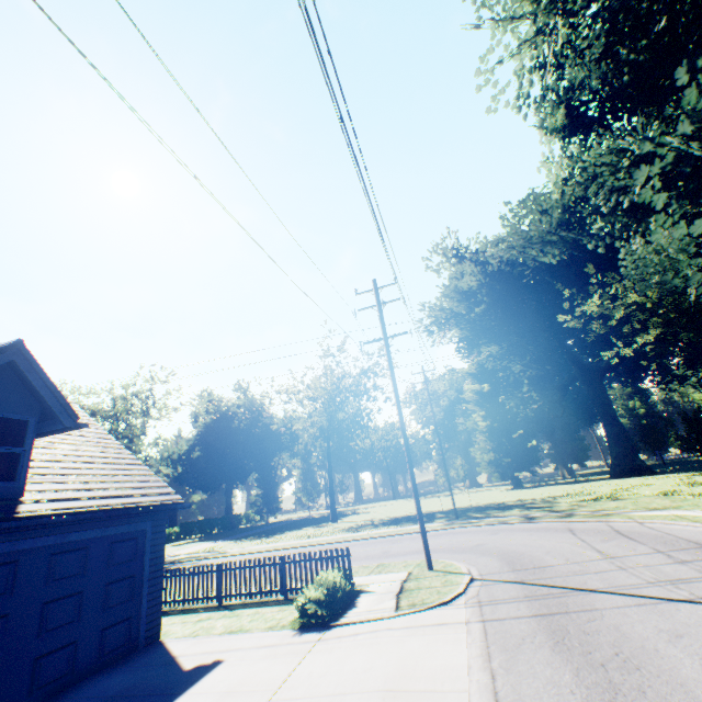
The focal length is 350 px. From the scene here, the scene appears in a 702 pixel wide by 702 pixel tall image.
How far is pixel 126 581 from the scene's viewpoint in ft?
30.0

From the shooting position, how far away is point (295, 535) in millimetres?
32344

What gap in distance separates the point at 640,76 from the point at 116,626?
27.0 metres

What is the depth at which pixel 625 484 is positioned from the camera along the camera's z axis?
109 ft

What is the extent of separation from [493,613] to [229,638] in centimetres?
645

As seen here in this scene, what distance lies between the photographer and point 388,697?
5.24 m

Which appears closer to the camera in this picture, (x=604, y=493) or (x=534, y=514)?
(x=534, y=514)

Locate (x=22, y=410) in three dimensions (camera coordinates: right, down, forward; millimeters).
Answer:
(-7371, 1341, 7875)

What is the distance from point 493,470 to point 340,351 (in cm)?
3319

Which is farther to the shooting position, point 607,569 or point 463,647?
point 607,569

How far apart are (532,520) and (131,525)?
19495 mm

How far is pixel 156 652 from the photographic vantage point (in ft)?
28.6

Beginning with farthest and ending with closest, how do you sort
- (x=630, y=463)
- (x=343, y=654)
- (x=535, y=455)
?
(x=535, y=455) > (x=630, y=463) > (x=343, y=654)

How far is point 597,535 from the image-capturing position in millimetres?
13875

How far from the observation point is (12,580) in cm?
690

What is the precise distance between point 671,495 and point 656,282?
47.8 feet

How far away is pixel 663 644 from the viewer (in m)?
5.62

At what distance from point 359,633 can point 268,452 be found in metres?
63.2

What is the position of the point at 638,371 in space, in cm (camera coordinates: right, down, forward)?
(3438, 242, 4191)

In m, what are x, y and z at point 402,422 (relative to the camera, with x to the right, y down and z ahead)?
(2.04, 2.87, 14.04)

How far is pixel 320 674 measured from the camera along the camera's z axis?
20.8 feet

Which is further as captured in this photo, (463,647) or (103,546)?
(103,546)

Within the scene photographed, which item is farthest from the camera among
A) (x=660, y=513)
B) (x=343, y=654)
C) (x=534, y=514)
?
(x=534, y=514)
